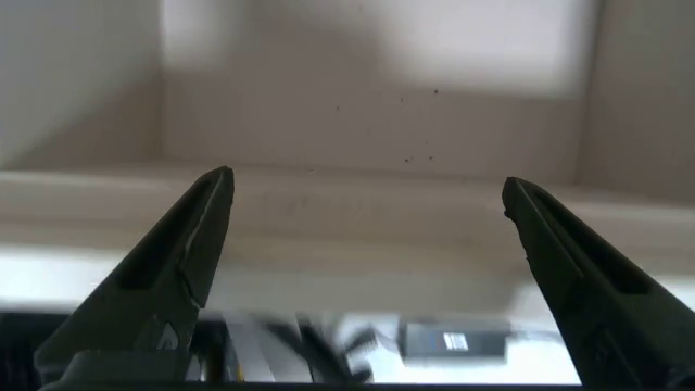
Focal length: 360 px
Prompt: The surface at (315, 27) or the surface at (81, 101), which one's closer?
Response: The surface at (81, 101).

Prompt: What's the distance to the surface at (389, 77) from the camera position?
Response: 10.7 inches.

Prompt: Estimate how far from the lens the surface at (402, 66) is.
Response: 10.7 inches.

Prompt: Where along the depth axis is the surface at (292, 16), counting from the camera?
Response: 10.3 inches.

